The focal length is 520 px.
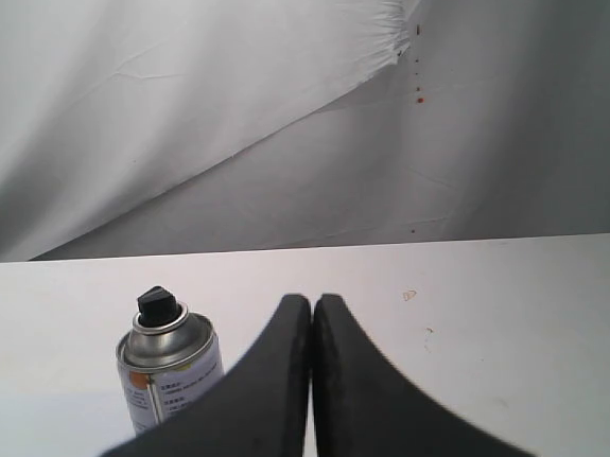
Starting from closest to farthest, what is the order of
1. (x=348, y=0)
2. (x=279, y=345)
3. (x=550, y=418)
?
(x=279, y=345) → (x=550, y=418) → (x=348, y=0)

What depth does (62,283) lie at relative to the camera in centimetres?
69.2

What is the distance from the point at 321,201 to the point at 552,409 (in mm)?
642

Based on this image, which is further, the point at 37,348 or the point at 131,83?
the point at 131,83

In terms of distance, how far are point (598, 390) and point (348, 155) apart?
61.6cm

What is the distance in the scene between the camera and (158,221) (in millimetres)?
1029

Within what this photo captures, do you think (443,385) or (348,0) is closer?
(443,385)

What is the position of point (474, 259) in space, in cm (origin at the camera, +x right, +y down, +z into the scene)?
(20.7, 3.7, 64.3)

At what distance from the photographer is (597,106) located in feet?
2.99

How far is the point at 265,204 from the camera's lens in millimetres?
1010

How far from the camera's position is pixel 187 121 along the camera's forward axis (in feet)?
3.07

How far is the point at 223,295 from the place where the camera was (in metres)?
0.62

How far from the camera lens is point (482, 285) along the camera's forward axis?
0.59 meters

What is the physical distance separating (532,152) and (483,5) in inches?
10.74

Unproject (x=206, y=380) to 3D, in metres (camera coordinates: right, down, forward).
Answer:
(-0.057, 0.088, 0.309)

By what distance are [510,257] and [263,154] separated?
49.3 cm

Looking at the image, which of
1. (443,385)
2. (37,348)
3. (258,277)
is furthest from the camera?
(258,277)

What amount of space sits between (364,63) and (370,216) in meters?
0.29

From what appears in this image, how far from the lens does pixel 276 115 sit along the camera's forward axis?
0.93 meters

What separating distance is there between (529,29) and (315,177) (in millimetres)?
439

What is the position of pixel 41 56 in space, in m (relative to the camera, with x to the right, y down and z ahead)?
(-0.446, -0.292, 0.888)

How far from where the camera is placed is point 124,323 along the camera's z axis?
588 mm

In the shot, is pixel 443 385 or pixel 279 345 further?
pixel 443 385
